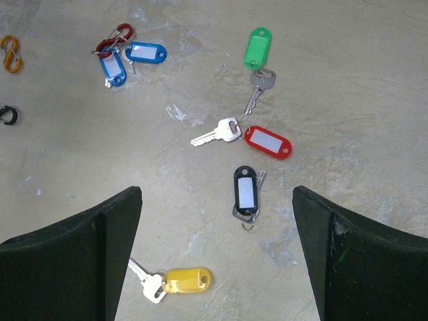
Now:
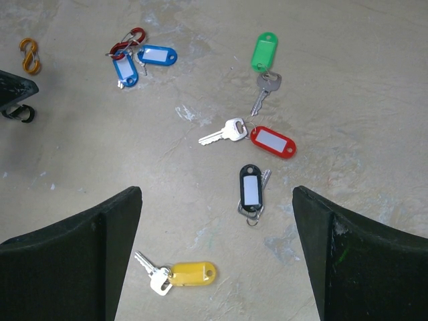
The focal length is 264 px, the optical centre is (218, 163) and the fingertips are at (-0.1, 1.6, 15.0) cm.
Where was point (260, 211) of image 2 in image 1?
[256, 214]
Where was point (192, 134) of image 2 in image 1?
[183, 134]
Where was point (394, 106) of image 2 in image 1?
[392, 103]
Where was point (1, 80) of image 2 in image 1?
out of view
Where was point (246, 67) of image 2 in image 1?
[239, 64]
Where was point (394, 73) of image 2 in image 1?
[391, 69]
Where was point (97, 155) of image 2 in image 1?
[84, 158]
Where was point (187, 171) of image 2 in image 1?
[179, 174]
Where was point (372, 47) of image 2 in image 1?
[368, 42]
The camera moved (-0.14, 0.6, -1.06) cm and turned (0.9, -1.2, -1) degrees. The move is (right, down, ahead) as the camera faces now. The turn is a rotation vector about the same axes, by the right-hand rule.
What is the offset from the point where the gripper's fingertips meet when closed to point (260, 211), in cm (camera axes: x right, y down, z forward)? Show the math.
In image 1: (256, 214)
Lens distortion: small
Corrected for the turn = (256, 214) rotated by (-0.9, 1.2, 1) degrees = (261, 219)
Disparity in y = 219 - 211 = 8 px, too small to triangulate
Depth by eye: about 26.5 cm
Right of the camera = (x - centre x) * depth / focal length = (260 - 218) * 26.5 / 264 = 4.2 cm
Down from the camera = (y - centre y) * depth / focal length = (211 - 163) * 26.5 / 264 = 4.8 cm
Offset = (right, down, depth) - fingertips = (4.2, 4.8, 26.5) - (-0.1, 1.6, 15.0) = (4.3, 3.2, 11.5) cm
Would the fingertips close on that exact spot? no
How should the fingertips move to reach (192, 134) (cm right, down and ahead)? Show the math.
In image 1: (183, 134)
Lens distortion: small
Corrected for the turn = (183, 134) rotated by (-0.9, 1.2, 1) degrees = (189, 138)
Disparity in y = 138 - 134 = 4 px, too small to triangulate
Depth by eye: about 29.0 cm
Right of the camera = (x - centre x) * depth / focal length = (192 - 218) * 29.0 / 264 = -2.9 cm
Down from the camera = (y - centre y) * depth / focal length = (134 - 163) * 29.0 / 264 = -3.2 cm
Offset = (right, down, depth) - fingertips = (-2.9, -3.2, 29.0) - (-0.1, 1.6, 15.0) = (-2.8, -4.8, 14.0) cm
Would the fingertips close on that exact spot? no
